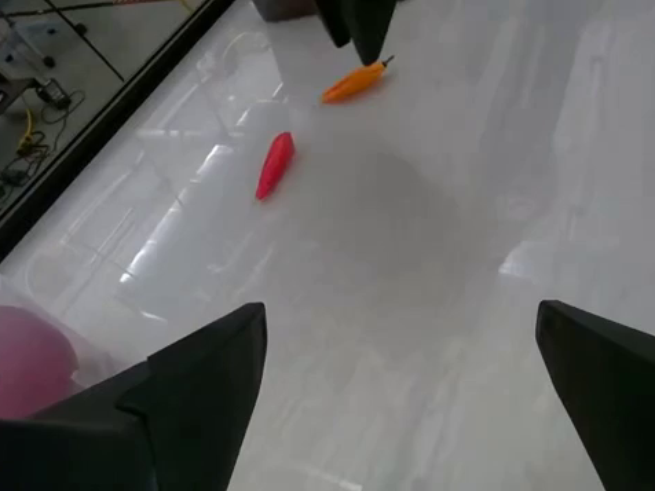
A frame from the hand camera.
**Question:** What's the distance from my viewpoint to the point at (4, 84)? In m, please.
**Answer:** ~3.032 metres

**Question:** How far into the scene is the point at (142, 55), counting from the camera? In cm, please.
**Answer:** ~292.5 centimetres

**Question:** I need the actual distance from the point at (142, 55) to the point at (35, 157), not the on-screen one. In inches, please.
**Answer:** ~35.6 inches

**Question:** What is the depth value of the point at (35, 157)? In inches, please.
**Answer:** ~104.1 inches

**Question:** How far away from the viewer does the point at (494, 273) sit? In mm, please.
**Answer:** ~231 millimetres

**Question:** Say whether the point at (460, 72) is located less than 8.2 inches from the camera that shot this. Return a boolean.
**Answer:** false

